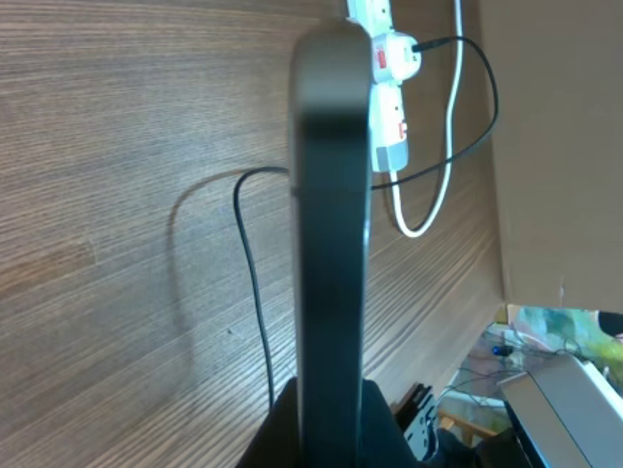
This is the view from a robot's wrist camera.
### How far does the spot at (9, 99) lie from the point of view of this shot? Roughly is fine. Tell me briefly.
The camera is 27 centimeters from the spot at (9, 99).

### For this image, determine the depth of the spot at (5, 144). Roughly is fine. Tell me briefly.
Depth: 27 centimeters.

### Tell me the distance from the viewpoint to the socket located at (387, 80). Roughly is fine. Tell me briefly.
The camera is 51 centimeters from the socket located at (387, 80).

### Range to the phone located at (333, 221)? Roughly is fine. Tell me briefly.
5 centimeters from the camera.

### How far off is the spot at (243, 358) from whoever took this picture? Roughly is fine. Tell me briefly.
Looks like 41 centimeters.

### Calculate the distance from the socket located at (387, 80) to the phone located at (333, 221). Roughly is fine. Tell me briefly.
~49 centimeters

